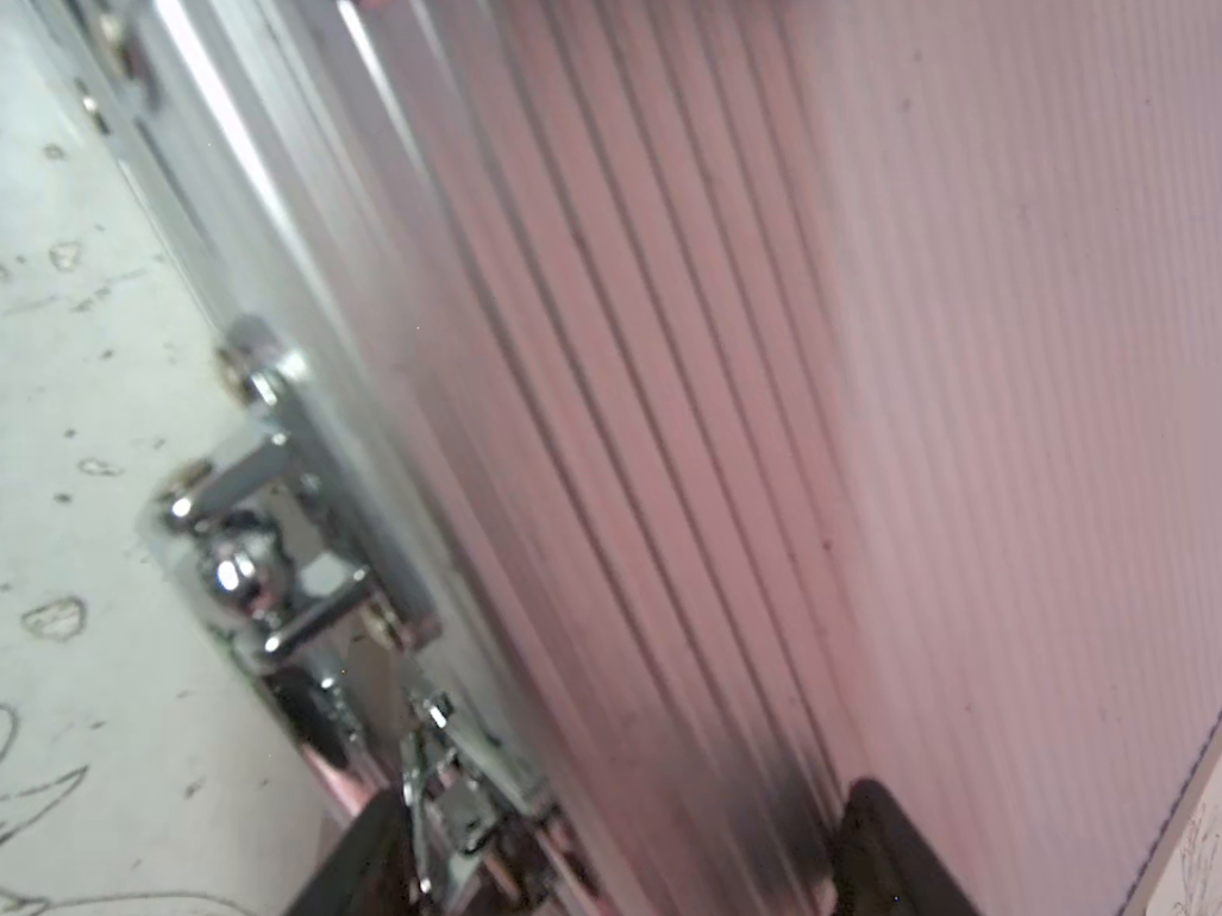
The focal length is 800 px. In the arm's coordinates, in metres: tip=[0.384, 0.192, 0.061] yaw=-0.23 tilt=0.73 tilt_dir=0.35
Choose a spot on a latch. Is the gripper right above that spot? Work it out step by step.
Latch: at (481, 826)
Going straight down, the gripper lands at: (630, 836)
Error right in the image ≈ -0.016 m
Error up in the image ≈ 0.004 m
Image right, in the arm's axes = (cos(yaw), sin(yaw)) = (cos(-0.23), sin(-0.23)) = (0.974, -0.228)
Image up, in the arm's axes = (-sin(yaw), cos(yaw)) = (0.228, 0.974)
Move = error right * image right + error up * image up = -0.016 * (0.974, -0.228) + 0.004 * (0.228, 0.974) = (-0.015, 0.008) m
Target = tip + move = (0.384, 0.192) + (-0.015, 0.008) = (0.369, 0.200) m
Length of the move = sqrt((-0.015)^2 + 0.008^2) = 0.017 m
Lined up (within 0.02 m)? 0.017 < 0.02, so yes
